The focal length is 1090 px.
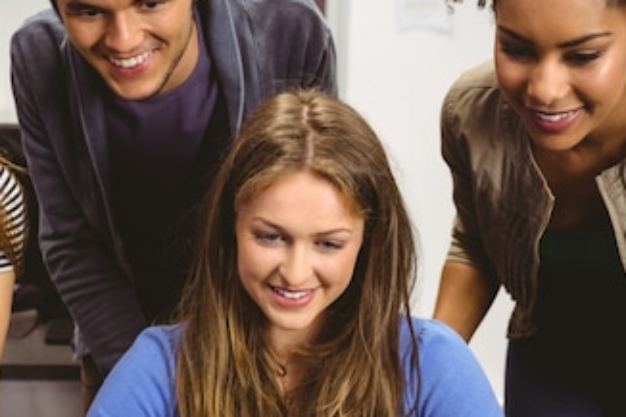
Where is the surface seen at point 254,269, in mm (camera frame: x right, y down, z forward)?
(-66, 70, 1232)

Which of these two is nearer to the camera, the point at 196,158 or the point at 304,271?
the point at 304,271

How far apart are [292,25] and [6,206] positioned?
0.50 m

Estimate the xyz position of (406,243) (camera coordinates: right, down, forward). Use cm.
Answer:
(11, 4, 131)

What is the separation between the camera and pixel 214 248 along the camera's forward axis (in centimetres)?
129

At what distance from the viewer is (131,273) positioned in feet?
5.20

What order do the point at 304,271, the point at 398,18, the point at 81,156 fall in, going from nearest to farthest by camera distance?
the point at 304,271, the point at 81,156, the point at 398,18

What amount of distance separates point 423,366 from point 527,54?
370 millimetres

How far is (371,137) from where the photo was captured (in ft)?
4.24

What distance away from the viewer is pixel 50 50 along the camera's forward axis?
150 cm

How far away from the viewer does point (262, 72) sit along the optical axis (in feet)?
5.02

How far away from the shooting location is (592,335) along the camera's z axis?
1492 millimetres

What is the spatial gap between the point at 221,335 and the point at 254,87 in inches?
16.1

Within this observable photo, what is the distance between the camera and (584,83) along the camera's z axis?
1155mm

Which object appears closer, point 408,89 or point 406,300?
point 406,300

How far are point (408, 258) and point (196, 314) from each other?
10.3 inches

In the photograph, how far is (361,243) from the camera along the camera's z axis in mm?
1282

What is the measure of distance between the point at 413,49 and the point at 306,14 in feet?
6.25

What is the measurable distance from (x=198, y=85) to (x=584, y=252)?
0.56m

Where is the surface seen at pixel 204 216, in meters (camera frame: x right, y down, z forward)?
(-0.13, 0.01, 1.33)

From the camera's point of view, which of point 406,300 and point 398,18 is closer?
point 406,300

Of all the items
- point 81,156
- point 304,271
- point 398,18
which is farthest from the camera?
point 398,18

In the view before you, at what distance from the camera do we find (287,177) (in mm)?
1230
